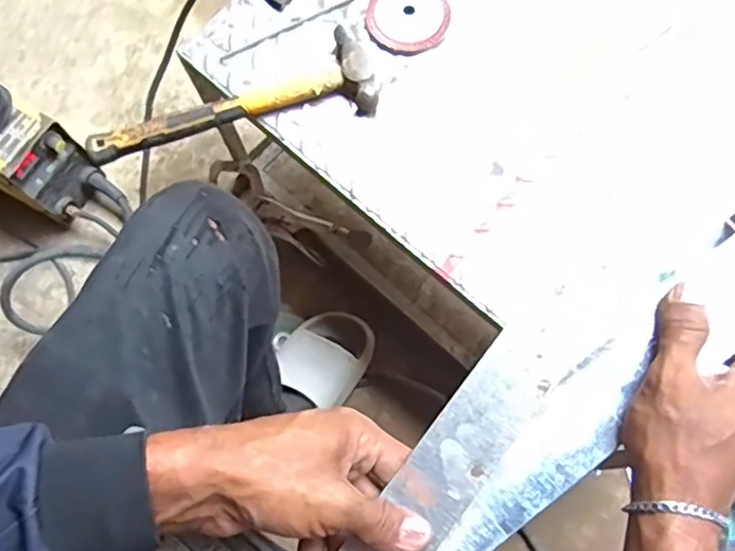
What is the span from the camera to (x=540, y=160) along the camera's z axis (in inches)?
26.92

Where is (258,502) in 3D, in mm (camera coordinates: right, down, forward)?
(-53, 111, 311)

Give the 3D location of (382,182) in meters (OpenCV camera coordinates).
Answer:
(0.017, -0.098, 0.691)

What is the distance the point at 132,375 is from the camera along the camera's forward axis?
407mm

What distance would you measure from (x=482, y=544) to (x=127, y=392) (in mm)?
233

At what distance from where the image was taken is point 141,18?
1153mm

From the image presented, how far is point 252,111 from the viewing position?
70.4 centimetres

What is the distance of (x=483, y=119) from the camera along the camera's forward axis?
709mm

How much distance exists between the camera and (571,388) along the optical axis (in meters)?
0.36

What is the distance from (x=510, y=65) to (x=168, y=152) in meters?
0.57

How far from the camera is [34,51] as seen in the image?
113.5cm

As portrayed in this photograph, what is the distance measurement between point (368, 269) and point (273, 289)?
0.48m

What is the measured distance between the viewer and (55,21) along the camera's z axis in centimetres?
115.9

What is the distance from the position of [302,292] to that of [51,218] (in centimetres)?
38.9

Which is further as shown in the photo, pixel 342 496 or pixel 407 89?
pixel 407 89

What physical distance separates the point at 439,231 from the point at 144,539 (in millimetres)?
431

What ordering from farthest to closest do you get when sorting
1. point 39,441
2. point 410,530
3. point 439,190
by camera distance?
point 439,190, point 410,530, point 39,441

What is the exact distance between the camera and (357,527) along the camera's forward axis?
0.33m

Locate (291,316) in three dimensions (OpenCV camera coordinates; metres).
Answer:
(-0.112, 0.061, 0.956)

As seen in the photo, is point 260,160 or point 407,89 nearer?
point 407,89

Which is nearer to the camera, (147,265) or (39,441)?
(39,441)

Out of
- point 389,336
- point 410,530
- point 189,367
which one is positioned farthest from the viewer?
point 389,336

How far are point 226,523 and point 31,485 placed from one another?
0.302ft
